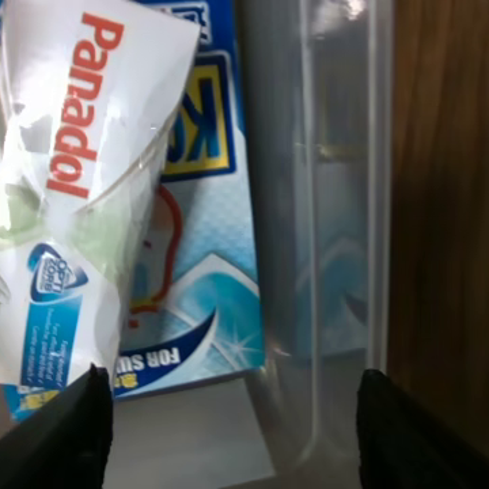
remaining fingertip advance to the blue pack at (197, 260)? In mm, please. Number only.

78

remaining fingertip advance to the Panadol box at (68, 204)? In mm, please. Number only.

52

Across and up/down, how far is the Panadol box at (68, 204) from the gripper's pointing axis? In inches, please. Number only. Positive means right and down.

-1.9, -1.1

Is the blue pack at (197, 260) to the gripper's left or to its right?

left

